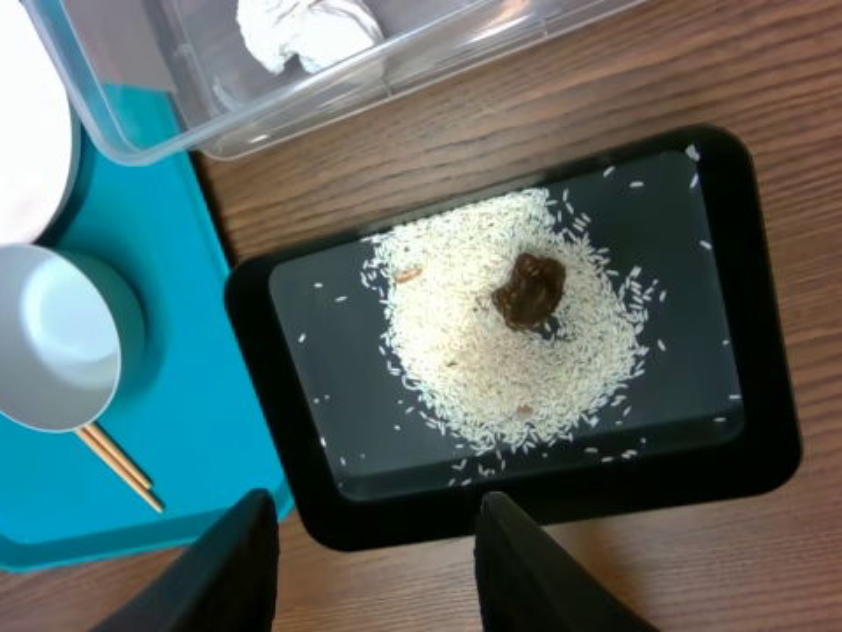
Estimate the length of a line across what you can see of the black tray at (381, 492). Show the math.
Physical size ≈ 27.7 cm
Edges: (257, 391), (774, 301)
Size in the image = √((774 - 257)² + (391 - 301)²) = 525 px
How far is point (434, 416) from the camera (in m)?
0.35
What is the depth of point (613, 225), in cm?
30.2
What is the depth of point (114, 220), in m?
0.37
